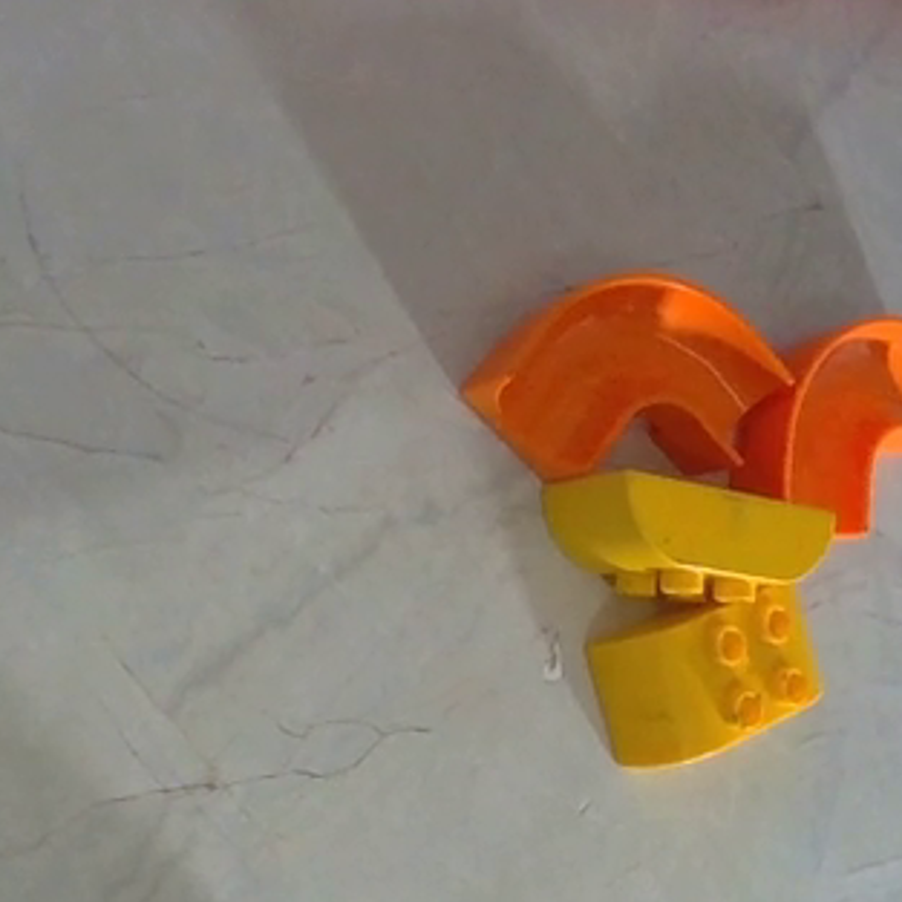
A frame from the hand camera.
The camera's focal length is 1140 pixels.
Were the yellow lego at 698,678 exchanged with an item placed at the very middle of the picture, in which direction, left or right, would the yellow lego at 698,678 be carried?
left
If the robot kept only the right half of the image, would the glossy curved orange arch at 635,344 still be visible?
yes
